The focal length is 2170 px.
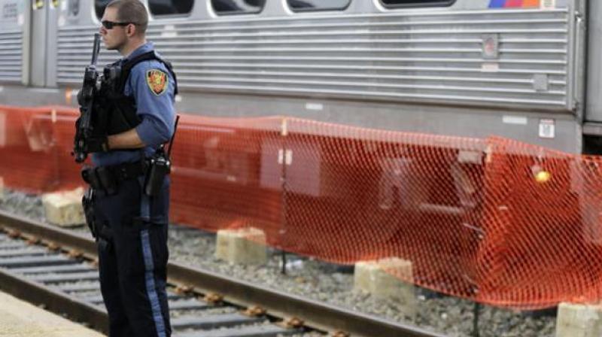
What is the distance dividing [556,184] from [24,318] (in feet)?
13.1

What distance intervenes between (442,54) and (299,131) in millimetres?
2462

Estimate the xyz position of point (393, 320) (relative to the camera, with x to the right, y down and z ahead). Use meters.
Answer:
(0.61, 0.99, 14.13)

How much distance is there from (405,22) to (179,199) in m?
6.16

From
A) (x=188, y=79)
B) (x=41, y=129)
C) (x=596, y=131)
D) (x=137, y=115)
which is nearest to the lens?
(x=137, y=115)

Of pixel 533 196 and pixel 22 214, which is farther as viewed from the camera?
pixel 22 214

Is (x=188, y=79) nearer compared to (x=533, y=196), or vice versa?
(x=533, y=196)

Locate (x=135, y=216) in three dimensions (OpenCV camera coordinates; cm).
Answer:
(-70, 20, 917)

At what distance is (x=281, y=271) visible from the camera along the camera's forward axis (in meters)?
18.7

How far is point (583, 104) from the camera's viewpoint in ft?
48.5

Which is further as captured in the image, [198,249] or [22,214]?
[22,214]

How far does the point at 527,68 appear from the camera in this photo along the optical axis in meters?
15.3

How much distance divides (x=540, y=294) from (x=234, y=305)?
94.7 inches

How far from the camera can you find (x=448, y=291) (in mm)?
15914

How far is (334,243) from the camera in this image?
58.9 feet

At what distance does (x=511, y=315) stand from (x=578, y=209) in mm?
1834

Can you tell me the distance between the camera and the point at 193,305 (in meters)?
15.7

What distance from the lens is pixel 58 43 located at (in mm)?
26953

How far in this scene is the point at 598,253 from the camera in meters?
14.3

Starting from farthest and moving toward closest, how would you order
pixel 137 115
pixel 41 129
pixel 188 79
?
pixel 41 129, pixel 188 79, pixel 137 115

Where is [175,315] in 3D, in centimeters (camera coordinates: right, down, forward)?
(-87, 102, 1503)

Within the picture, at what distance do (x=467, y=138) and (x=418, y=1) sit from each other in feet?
4.41

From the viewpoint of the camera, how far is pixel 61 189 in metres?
25.8
